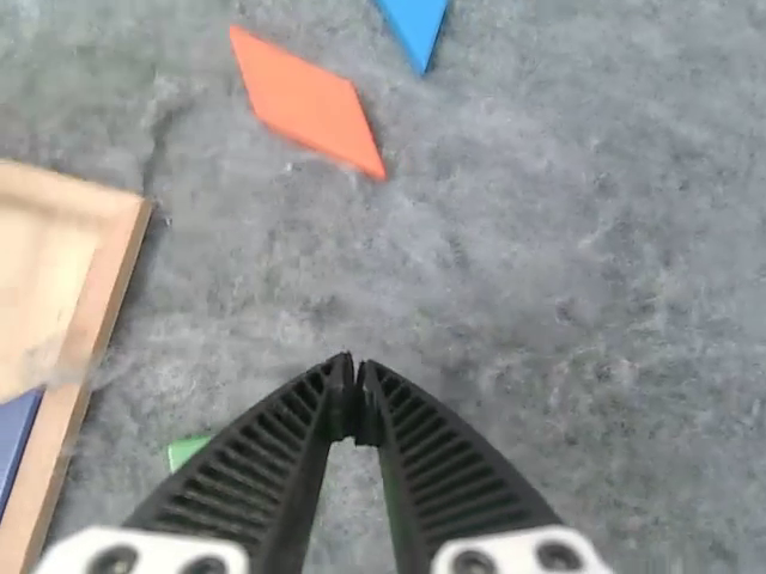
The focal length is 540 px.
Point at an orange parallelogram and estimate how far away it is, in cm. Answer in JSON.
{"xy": [309, 104], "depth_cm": 18.7}
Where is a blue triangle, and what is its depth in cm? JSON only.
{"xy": [413, 18], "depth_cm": 19.4}
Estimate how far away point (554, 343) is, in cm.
18.8
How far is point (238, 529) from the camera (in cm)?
8.1
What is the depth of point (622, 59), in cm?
20.5
